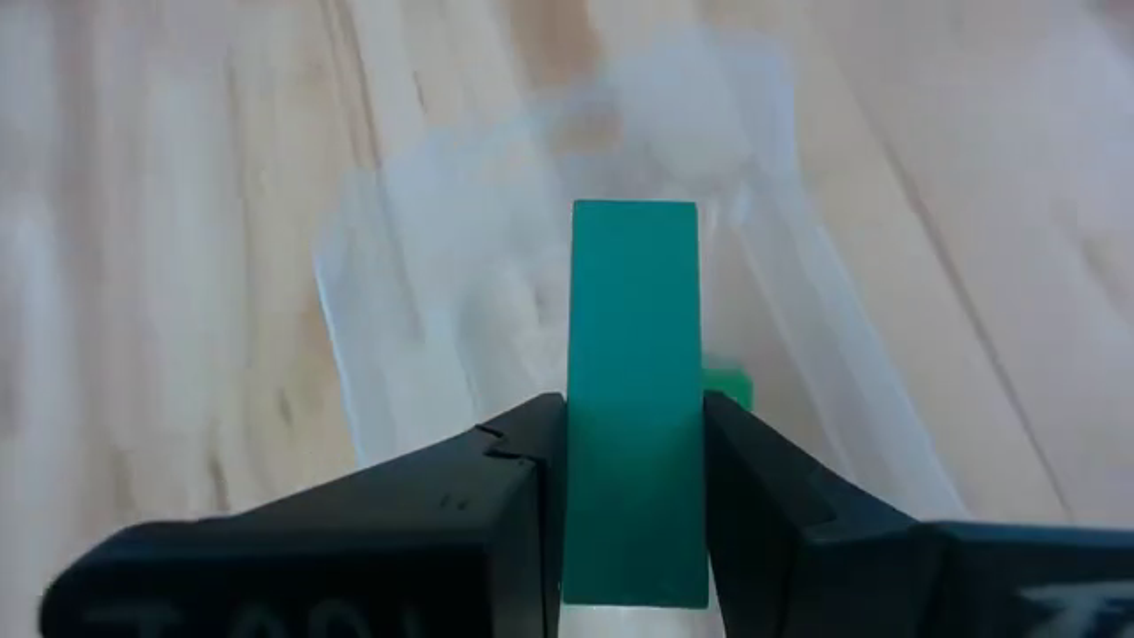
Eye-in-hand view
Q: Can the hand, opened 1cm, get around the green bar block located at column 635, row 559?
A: Nope
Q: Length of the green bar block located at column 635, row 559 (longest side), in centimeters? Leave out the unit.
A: 6.9
